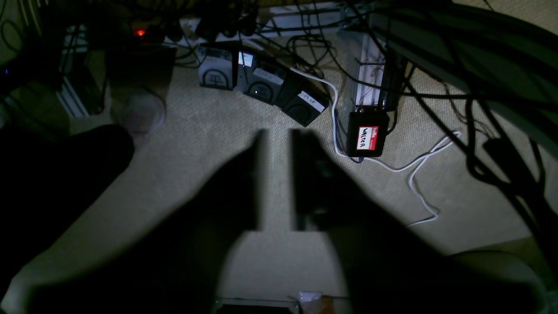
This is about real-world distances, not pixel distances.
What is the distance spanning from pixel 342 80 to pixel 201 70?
1.027 feet

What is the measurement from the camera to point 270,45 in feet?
1.602

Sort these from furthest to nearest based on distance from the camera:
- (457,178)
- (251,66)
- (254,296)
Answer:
1. (254,296)
2. (457,178)
3. (251,66)

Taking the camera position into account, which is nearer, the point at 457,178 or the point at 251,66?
the point at 251,66

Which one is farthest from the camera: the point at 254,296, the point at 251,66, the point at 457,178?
the point at 254,296

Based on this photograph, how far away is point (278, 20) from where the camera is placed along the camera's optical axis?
1.411ft

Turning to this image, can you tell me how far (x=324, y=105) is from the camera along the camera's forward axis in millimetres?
533

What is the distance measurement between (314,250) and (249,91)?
0.609 m

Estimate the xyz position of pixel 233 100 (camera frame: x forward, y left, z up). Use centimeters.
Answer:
(60.5, 13.0, 14.9)

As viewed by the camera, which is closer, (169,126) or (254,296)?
(169,126)

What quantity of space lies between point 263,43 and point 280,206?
479 millimetres

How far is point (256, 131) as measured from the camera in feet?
2.123

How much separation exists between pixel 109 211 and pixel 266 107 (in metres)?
0.740

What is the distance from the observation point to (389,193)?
2.426 ft

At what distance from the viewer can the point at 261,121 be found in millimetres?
627

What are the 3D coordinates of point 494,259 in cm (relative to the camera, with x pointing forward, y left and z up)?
(82.4, -74.4, -35.4)

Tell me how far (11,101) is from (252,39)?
726 mm

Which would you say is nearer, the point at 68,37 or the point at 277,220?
the point at 68,37

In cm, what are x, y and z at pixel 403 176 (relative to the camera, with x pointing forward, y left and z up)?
(70.5, -35.7, -5.2)

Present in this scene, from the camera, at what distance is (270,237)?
837mm

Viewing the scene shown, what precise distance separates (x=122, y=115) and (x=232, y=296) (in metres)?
0.876

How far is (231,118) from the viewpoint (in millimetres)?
633

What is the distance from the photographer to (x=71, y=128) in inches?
27.25
